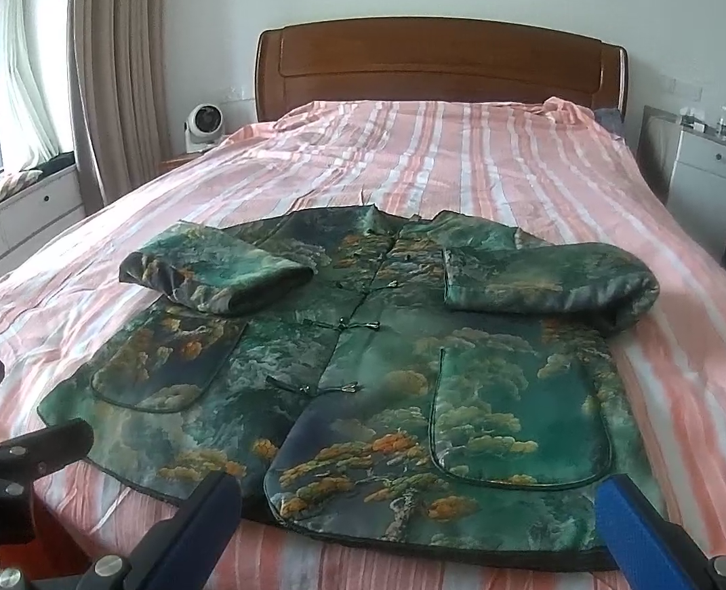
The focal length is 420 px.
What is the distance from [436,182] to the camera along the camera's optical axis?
105.5 cm

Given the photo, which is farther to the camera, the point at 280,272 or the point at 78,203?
the point at 78,203

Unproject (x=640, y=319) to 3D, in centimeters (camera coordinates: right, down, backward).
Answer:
(36.1, 2.2, -45.5)

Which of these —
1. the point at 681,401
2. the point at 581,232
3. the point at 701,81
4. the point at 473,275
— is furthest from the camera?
the point at 701,81

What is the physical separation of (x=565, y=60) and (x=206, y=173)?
64.20 inches

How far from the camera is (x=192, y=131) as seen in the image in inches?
83.68

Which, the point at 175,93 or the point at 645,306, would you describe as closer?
the point at 645,306

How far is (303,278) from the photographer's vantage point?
54.3cm

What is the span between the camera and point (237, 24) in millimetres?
1997

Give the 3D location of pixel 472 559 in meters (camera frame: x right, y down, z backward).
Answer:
(0.061, 0.153, -0.200)

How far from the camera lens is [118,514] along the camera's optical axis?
0.266m

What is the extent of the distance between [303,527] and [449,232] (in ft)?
1.804

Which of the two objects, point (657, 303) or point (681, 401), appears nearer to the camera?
point (681, 401)

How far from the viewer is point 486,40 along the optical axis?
1640mm

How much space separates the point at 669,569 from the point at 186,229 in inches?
27.45

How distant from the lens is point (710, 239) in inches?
56.68

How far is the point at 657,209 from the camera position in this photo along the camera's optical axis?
983 mm

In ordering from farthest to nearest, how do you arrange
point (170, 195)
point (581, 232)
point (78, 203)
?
point (78, 203) > point (170, 195) > point (581, 232)

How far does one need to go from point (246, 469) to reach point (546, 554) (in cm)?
20.7

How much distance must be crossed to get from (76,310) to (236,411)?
0.435 metres

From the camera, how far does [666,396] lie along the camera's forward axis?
334 millimetres

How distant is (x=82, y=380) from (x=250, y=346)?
19.5 cm

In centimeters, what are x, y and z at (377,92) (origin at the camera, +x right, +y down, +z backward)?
(4.4, -99.9, -186.7)
